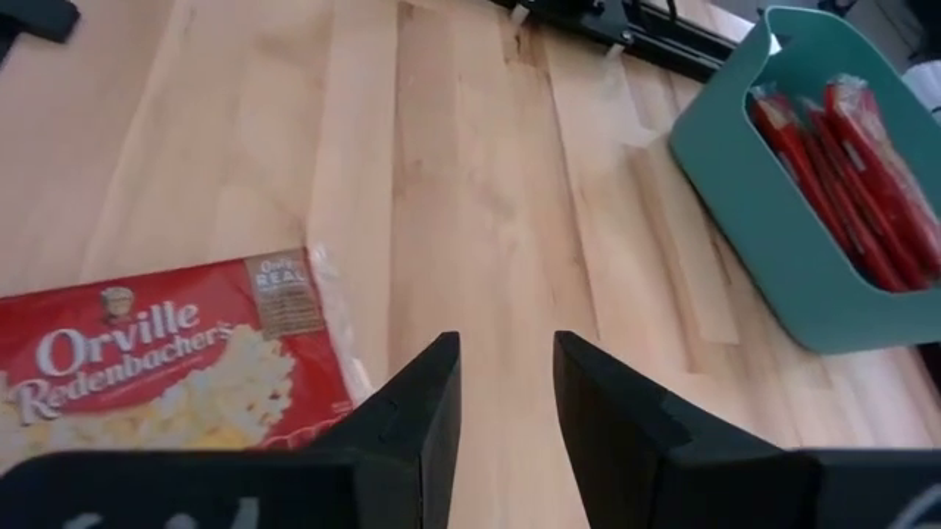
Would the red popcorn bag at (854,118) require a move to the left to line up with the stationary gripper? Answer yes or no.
Yes
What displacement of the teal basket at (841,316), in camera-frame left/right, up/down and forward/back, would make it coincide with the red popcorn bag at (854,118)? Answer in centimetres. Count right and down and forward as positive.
[+3.5, -15.4, +3.0]
